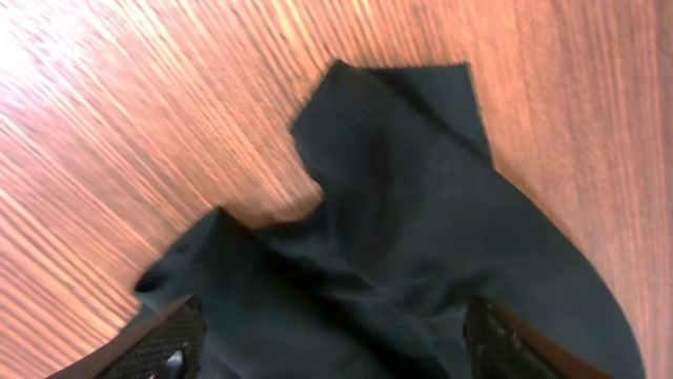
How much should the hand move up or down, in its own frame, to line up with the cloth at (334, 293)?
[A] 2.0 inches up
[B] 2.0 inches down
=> B
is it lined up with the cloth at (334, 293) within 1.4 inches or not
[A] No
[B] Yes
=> A
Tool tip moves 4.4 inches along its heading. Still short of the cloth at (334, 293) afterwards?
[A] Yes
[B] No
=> B
